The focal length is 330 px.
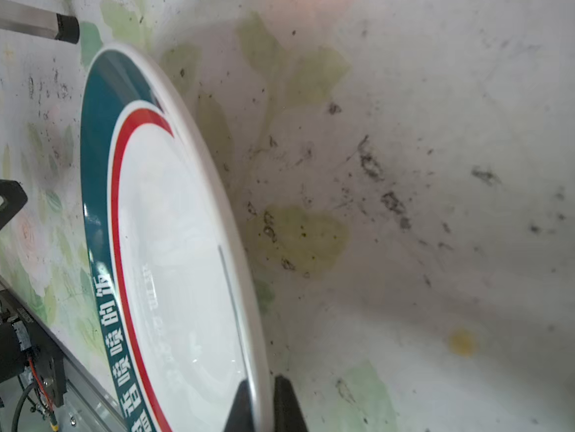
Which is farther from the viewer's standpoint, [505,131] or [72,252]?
[72,252]

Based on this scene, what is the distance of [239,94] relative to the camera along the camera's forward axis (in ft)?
0.465

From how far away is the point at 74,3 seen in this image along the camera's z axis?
0.681 ft

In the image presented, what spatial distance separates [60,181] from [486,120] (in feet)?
1.022

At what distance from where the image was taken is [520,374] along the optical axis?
0.102 m

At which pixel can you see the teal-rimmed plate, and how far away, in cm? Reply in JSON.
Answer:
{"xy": [169, 252], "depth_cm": 16.4}

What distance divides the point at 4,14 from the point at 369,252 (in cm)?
23.5

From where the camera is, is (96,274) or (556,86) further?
(96,274)

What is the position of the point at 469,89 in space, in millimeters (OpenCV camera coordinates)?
(50, -33, 94)

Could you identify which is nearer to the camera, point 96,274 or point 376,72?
point 376,72

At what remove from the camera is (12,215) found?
0.737 feet

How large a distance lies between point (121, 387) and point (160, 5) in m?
0.212

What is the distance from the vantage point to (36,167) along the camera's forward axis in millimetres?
304

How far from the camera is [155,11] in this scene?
0.534 ft

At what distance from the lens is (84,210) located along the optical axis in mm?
208

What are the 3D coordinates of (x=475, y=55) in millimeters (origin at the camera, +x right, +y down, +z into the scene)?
(50, -40, 92)

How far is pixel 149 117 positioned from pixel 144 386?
0.150 meters

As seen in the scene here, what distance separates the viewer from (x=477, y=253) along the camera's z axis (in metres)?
0.102
